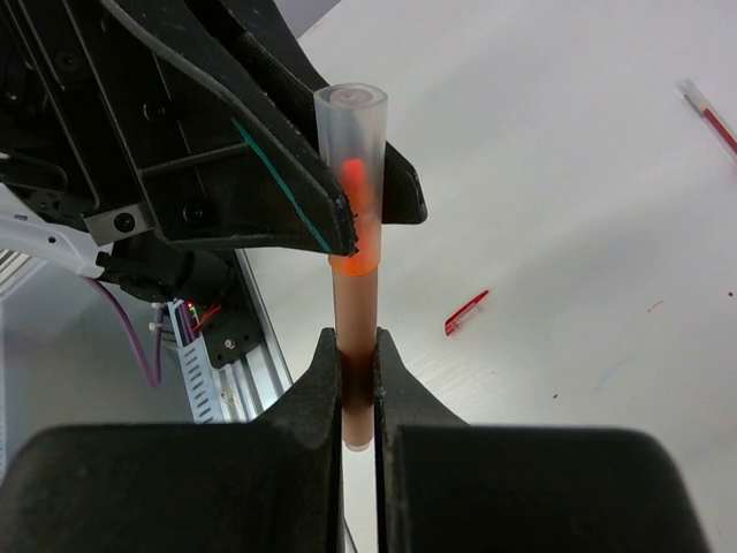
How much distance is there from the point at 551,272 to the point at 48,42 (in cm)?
34.6

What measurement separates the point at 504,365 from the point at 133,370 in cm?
45.4

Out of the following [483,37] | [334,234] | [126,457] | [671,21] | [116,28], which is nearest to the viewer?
[126,457]

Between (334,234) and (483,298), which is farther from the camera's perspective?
(483,298)

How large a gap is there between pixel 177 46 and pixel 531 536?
0.360 feet

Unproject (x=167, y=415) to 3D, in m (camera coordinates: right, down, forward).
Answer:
(-0.228, 0.158, 0.513)

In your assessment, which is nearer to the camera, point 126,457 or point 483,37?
point 126,457

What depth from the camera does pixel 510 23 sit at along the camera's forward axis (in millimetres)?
453

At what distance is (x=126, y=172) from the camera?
0.148 meters

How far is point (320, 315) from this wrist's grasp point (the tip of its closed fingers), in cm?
31.1

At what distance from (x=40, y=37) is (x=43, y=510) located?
0.443ft

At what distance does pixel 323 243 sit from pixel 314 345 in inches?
14.32

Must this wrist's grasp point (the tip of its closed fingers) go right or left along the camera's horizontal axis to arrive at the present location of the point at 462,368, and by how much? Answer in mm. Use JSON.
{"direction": "right", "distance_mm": 82}

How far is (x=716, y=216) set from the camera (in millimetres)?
324

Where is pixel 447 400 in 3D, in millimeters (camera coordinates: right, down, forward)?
(68, 102, 375)

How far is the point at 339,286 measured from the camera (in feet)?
0.340

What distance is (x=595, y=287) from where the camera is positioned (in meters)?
0.348

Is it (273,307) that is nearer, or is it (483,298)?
(483,298)

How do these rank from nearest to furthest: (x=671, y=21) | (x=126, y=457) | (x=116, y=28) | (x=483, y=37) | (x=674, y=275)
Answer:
(x=126, y=457)
(x=116, y=28)
(x=674, y=275)
(x=671, y=21)
(x=483, y=37)

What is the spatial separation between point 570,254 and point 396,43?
32.2cm

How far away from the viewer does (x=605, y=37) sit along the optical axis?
402mm

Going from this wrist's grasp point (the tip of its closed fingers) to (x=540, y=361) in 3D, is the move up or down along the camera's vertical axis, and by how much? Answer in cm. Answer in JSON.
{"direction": "down", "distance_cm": 4.5}

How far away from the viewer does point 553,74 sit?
41.5 centimetres

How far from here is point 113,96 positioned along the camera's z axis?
121 mm

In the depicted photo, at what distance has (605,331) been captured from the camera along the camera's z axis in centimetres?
33.7

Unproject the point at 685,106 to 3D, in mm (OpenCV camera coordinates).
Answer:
(255, -136, 355)

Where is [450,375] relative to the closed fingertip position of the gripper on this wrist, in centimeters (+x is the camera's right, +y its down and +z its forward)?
(7.3, 6.1, 23.1)
